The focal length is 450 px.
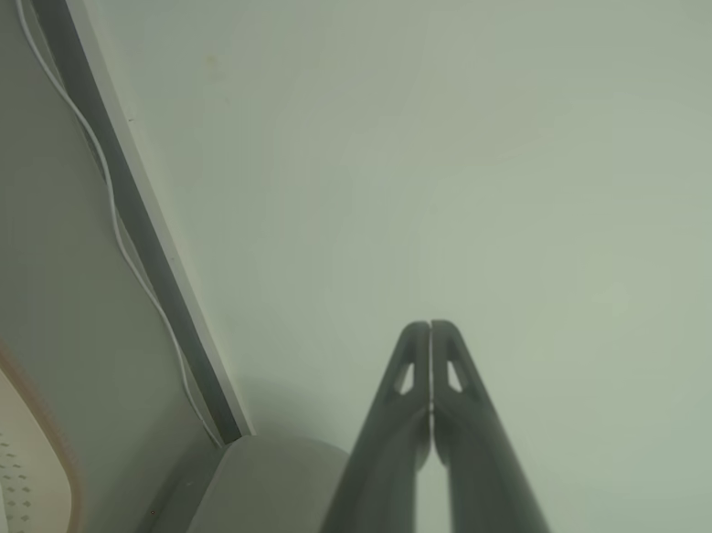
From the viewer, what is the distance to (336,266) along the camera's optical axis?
73.5 cm

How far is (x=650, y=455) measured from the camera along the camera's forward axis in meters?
0.770

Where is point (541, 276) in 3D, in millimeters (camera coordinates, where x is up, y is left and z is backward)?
(-14, -290, -666)

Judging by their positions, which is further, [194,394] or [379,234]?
[194,394]

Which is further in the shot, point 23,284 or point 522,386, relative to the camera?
point 522,386

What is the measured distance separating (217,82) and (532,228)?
0.474 m

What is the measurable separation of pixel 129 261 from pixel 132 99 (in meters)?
0.241

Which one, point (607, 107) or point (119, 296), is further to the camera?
point (119, 296)

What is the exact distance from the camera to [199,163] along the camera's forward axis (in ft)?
2.307

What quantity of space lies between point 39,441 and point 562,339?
0.686m

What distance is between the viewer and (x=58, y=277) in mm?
638

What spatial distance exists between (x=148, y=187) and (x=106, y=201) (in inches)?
2.54

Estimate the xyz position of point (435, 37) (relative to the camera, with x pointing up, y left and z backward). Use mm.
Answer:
(281, -98, -556)

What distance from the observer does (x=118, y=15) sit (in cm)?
63.3

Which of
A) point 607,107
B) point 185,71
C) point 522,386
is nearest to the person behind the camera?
point 607,107

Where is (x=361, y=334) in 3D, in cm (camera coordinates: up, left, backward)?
(-11.8, -1.2, -78.6)

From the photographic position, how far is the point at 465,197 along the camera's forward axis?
0.638 metres

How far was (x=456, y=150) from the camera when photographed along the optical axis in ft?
2.007

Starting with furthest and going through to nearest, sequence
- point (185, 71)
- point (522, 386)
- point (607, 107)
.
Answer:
point (522, 386) > point (185, 71) > point (607, 107)

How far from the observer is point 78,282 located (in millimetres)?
669

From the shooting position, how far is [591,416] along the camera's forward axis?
0.765 metres

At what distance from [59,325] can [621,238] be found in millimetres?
778

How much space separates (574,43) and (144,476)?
2.907ft
